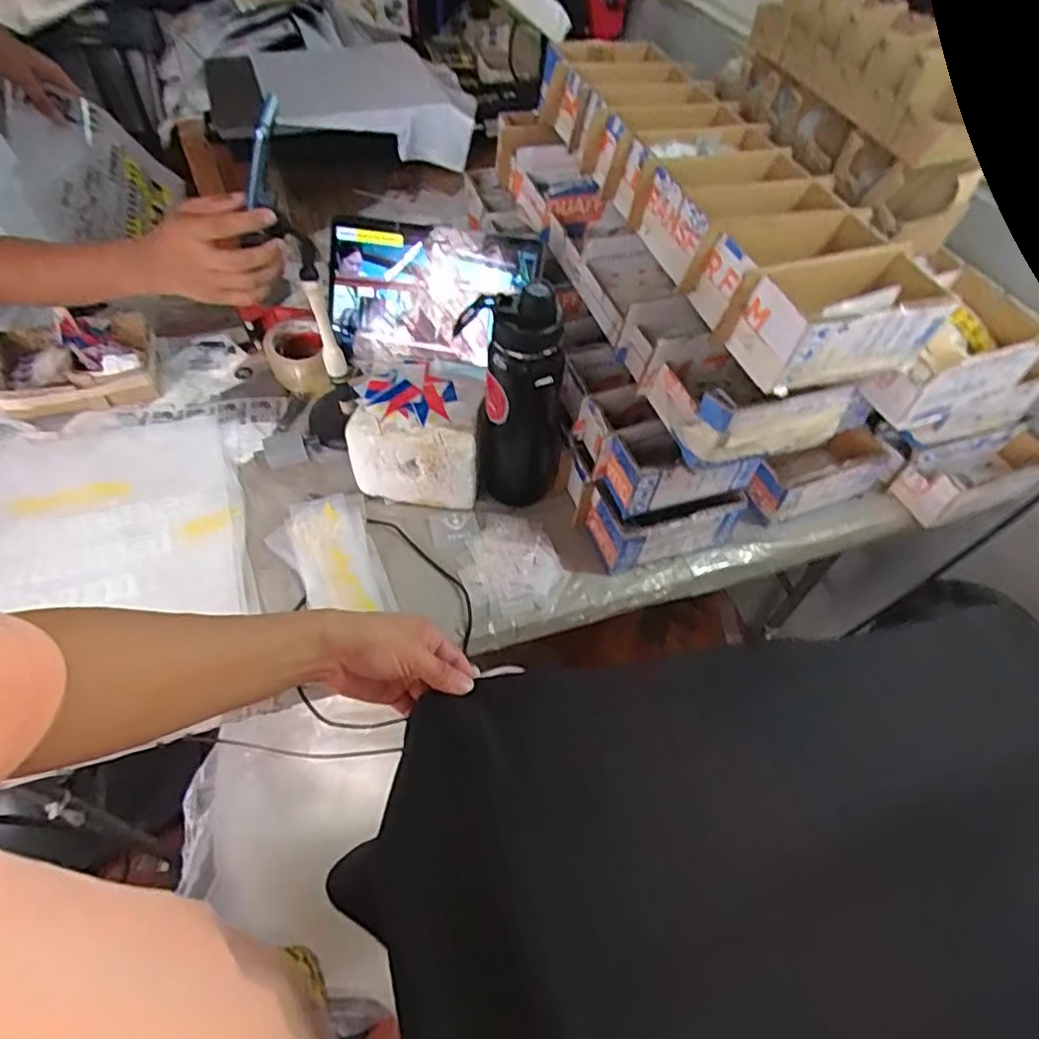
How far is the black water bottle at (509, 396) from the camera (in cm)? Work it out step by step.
Endpoints: (502, 293), (537, 503)
True size ≈ 23.4 cm
Apparent size = √((537 - 502)² + (503 - 293)²) = 213 px
Focal length ≈ 620 px
Distance from the camera = focal length × true size / apparent size = 620 × 23.4 / 213 = 68.1 cm
